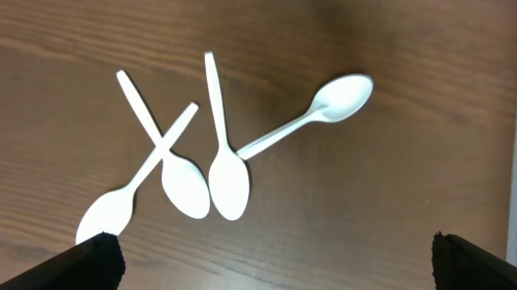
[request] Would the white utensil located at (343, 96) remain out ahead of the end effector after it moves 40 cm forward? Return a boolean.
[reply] false
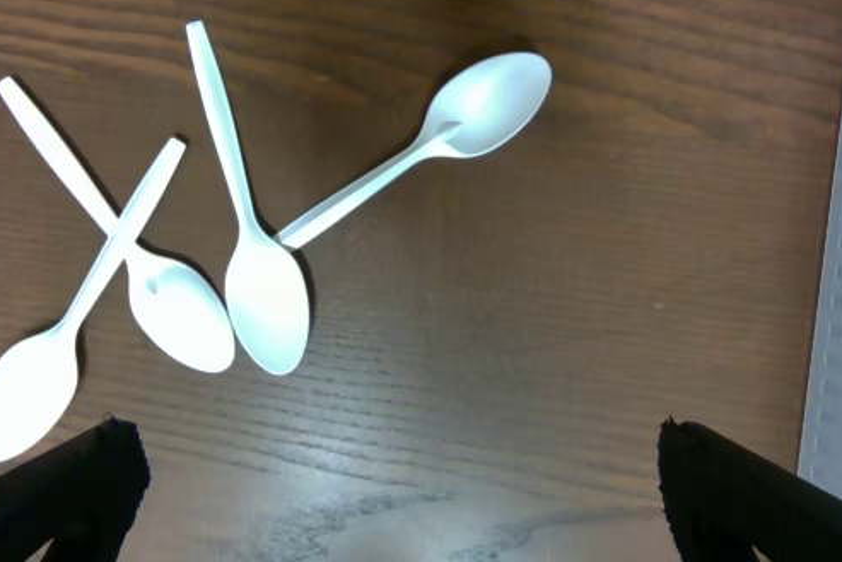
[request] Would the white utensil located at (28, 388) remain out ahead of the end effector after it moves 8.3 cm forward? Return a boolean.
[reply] true
